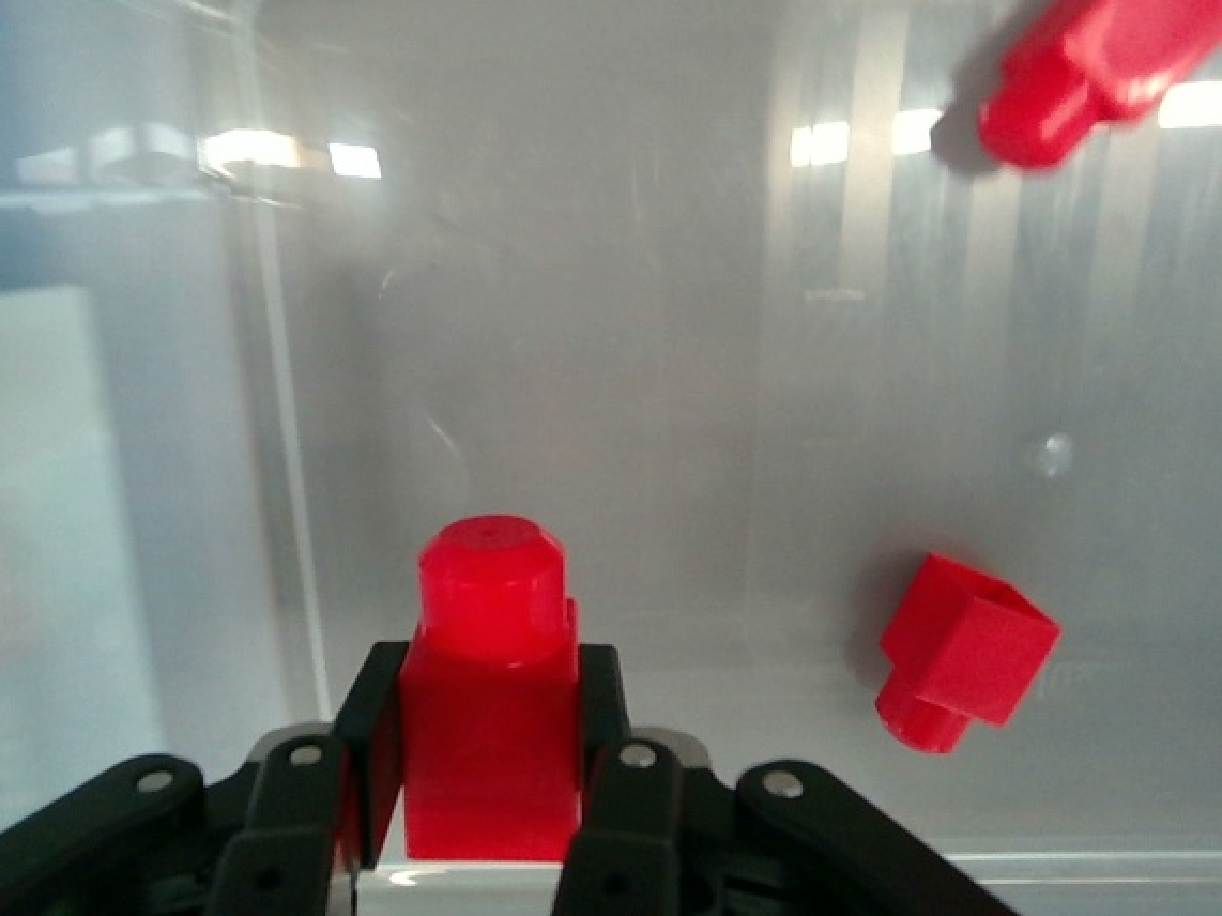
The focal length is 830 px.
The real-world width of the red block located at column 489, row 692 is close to 3.0 centimeters.
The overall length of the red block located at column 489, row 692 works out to 5.9 centimeters.
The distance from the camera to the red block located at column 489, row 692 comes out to 13.8 centimeters.
